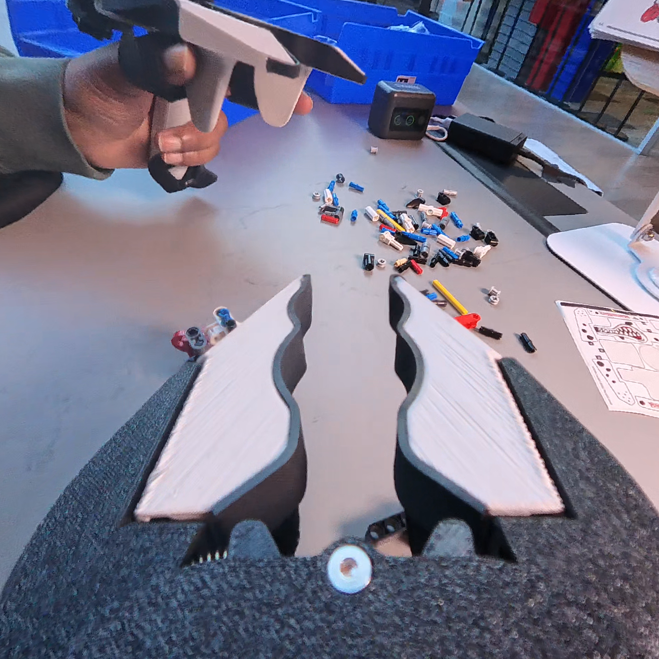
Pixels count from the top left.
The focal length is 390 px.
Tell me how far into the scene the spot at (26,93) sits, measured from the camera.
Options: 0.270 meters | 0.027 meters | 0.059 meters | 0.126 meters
0.270 meters
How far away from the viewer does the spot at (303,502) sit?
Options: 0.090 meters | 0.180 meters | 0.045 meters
0.180 meters
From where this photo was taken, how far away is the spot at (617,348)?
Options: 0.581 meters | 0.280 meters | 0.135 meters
0.280 meters
